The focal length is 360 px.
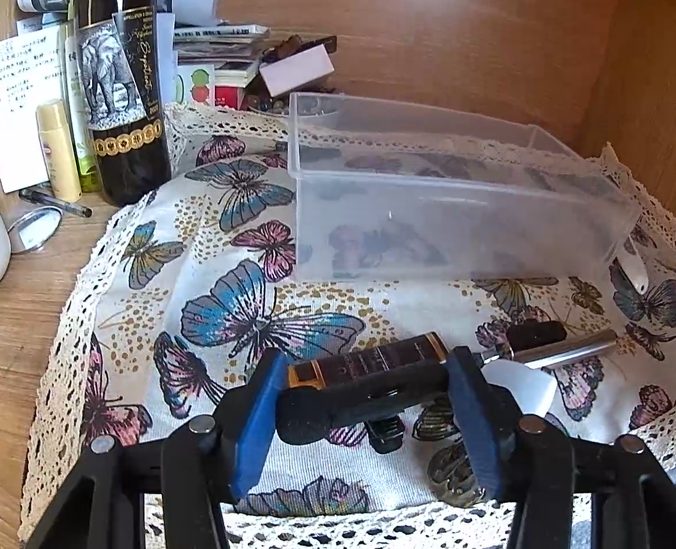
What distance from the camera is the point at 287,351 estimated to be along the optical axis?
0.175 meters

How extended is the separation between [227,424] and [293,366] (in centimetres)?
7.9

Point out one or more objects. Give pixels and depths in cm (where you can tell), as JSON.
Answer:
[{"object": "brown tube", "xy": [368, 363], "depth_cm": 15.9}, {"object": "white plug adapter", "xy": [519, 390]}, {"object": "wine bottle", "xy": [122, 65], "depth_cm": 19.1}]

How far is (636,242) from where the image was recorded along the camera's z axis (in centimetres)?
29.9

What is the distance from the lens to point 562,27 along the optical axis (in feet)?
1.123

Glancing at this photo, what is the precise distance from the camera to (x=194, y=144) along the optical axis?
12.15 inches

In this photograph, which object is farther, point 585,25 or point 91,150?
point 585,25

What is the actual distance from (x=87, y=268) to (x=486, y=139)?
1.200ft

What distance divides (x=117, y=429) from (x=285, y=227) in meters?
0.167

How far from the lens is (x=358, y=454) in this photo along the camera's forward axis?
0.449 feet

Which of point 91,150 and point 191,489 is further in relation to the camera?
point 91,150

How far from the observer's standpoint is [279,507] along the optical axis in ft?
0.378

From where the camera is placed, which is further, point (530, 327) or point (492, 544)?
point (530, 327)

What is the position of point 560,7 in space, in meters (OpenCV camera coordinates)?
(0.304, -0.378, 0.320)

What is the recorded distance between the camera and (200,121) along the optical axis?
0.298 meters

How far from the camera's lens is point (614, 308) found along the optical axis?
0.220 meters

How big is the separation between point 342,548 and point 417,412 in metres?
0.073

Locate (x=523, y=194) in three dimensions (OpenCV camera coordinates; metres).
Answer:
(0.103, -0.044, 0.176)
